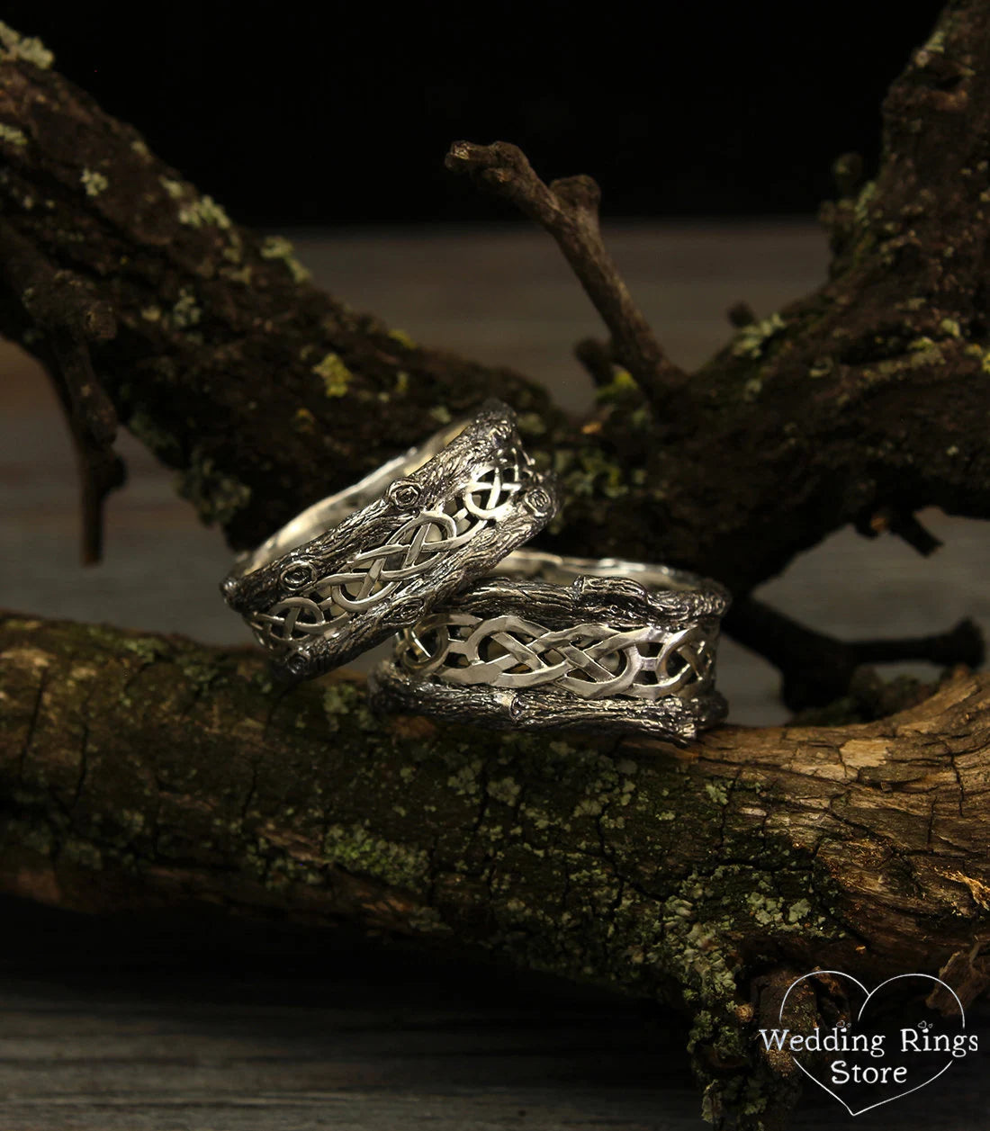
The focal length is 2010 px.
the small twig @ [580, 252] → the silver ring @ [567, 648] length: 28 mm
viewer distance to the silver ring @ [567, 648]: 130 mm
camera range to the small twig @ [580, 252]: 139 mm
the spot at pixel [605, 863] observed depth: 130 mm
estimated depth of the spot at pixel [470, 526]: 132 mm
Euclidean distance the spot at pixel [424, 552] to the spot at pixel [470, 526]: 4 mm
depth at the spot at pixel [424, 552]: 131 mm
distance from camera to the spot at pixel [969, 157]: 145 mm
